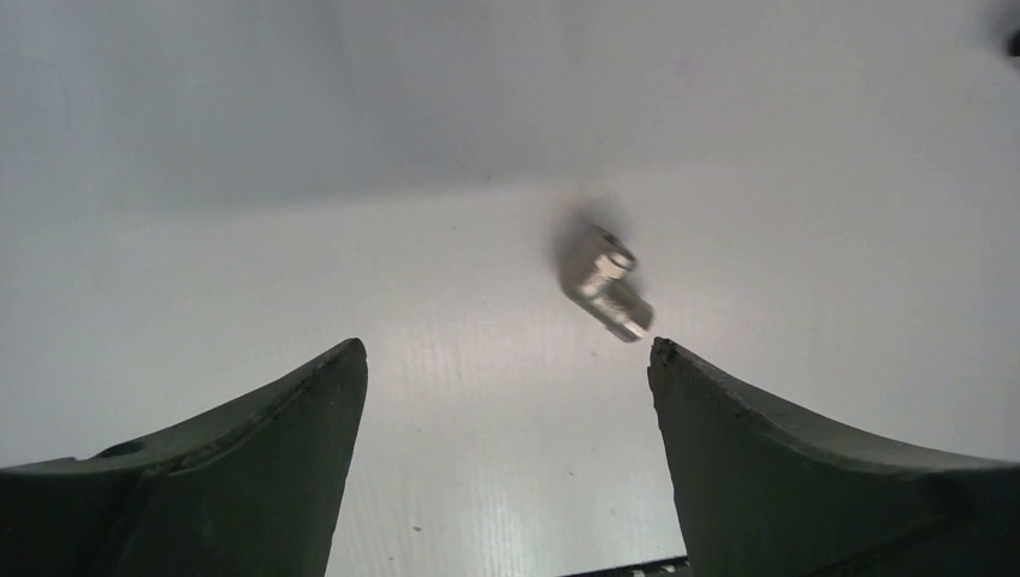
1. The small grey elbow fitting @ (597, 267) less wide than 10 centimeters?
yes
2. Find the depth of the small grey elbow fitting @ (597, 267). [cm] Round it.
about 22 centimeters
